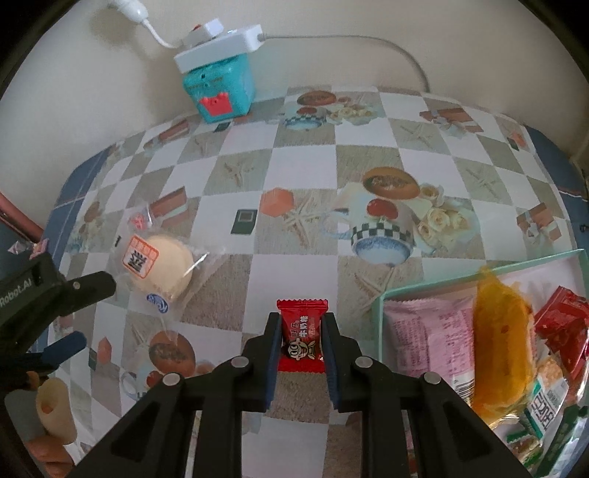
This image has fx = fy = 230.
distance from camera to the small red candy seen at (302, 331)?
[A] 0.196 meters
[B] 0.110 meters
[B] 0.110 meters
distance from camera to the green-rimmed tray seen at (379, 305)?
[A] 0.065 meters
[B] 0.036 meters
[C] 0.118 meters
[C] 0.118 meters
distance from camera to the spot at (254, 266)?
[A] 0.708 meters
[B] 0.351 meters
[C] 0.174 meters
[C] 0.174 meters
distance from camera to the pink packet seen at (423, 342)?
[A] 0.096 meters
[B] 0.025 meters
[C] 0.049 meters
[A] 0.096 meters
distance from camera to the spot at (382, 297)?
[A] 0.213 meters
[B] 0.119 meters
[B] 0.119 meters
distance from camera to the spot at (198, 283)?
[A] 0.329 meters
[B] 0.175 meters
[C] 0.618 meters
[B] 0.175 meters
